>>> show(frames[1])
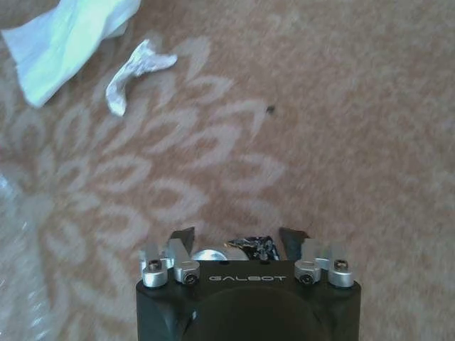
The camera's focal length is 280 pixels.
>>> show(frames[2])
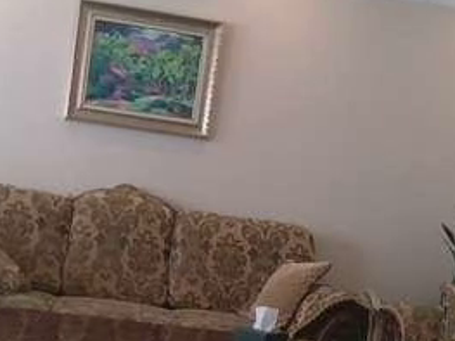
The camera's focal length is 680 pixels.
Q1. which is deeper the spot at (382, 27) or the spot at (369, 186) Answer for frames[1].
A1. The spot at (382, 27)

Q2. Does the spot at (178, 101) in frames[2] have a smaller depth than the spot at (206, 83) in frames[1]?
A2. No

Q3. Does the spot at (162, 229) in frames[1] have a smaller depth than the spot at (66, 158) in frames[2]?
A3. Yes

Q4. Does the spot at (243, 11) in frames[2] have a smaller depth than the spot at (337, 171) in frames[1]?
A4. No

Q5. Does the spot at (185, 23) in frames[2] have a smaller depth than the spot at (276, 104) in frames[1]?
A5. No

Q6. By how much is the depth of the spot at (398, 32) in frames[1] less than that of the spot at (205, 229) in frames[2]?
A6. 324.2 centimetres

